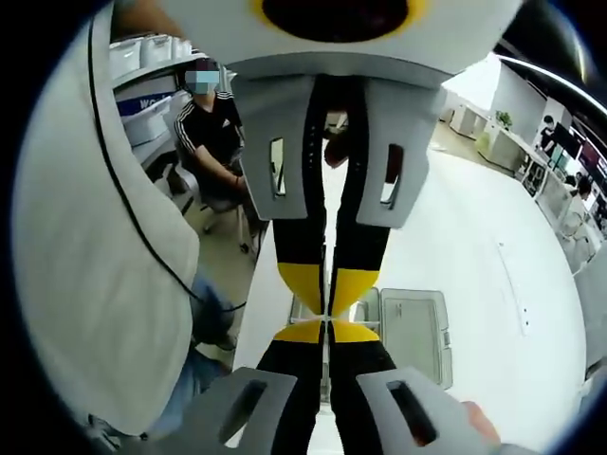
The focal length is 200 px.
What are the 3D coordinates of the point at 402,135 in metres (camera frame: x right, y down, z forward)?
(0.030, -0.035, 0.062)

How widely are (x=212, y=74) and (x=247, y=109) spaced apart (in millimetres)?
1095

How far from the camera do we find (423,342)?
0.238m

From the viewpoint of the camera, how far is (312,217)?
0.278ft

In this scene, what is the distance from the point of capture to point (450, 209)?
45.4 cm

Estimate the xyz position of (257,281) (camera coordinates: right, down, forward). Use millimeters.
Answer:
(-102, 83, 315)

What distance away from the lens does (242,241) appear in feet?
4.039

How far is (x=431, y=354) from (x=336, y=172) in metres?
0.473

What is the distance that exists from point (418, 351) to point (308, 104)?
0.318 m

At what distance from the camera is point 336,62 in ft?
0.146

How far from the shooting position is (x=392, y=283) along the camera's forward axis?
1.047 ft

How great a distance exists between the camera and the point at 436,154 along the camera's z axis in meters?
0.675

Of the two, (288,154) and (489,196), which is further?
(489,196)

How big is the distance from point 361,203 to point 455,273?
37.2 centimetres

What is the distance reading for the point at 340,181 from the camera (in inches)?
19.66

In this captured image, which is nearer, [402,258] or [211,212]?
[402,258]

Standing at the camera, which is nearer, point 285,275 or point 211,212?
point 285,275
